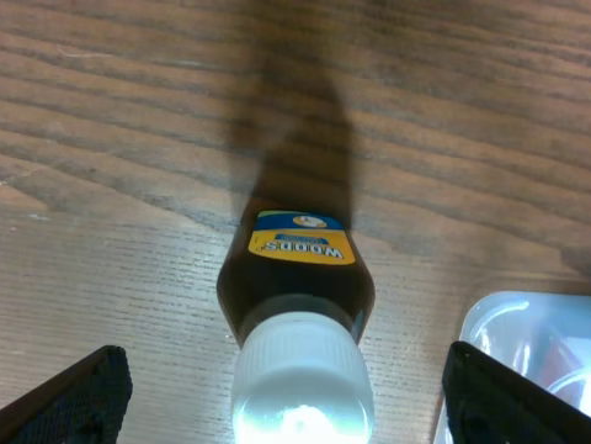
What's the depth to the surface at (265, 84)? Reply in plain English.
The surface at (265, 84) appears at a camera distance of 167 mm.
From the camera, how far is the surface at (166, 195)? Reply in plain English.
The photo places the surface at (166, 195) at a depth of 179 mm.
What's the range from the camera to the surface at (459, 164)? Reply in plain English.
The photo places the surface at (459, 164) at a depth of 179 mm.
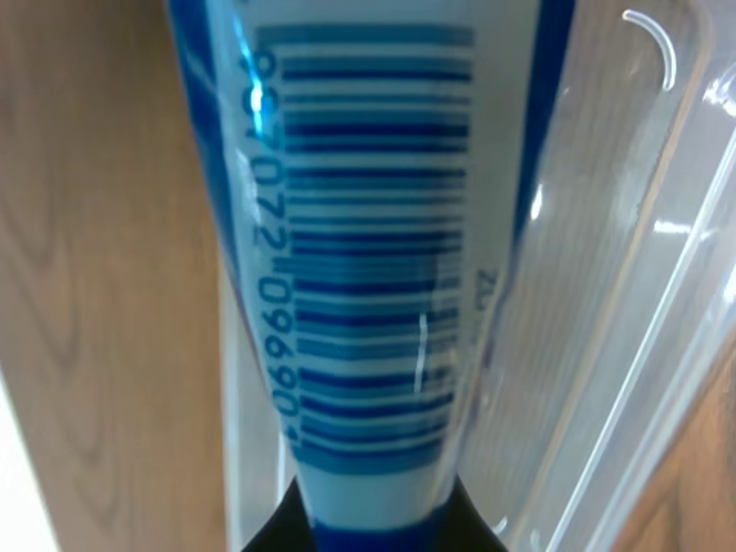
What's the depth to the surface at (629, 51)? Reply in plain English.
The surface at (629, 51) appears at a camera distance of 174 mm.
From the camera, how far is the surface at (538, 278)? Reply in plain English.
The photo places the surface at (538, 278) at a depth of 221 mm.
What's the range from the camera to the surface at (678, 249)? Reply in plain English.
The photo places the surface at (678, 249) at a depth of 193 mm.
